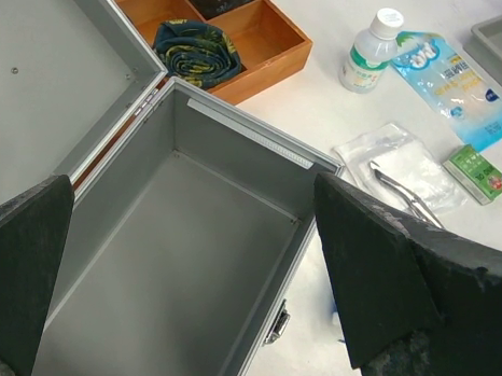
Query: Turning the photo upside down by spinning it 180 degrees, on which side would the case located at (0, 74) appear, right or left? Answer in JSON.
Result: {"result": "right"}
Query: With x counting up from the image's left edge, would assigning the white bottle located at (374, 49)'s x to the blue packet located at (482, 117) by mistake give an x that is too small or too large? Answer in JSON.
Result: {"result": "too small"}
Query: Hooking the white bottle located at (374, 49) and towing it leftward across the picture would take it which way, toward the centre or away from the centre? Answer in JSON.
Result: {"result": "toward the centre"}
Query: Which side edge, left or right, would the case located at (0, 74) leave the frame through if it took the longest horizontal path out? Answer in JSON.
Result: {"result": "right"}
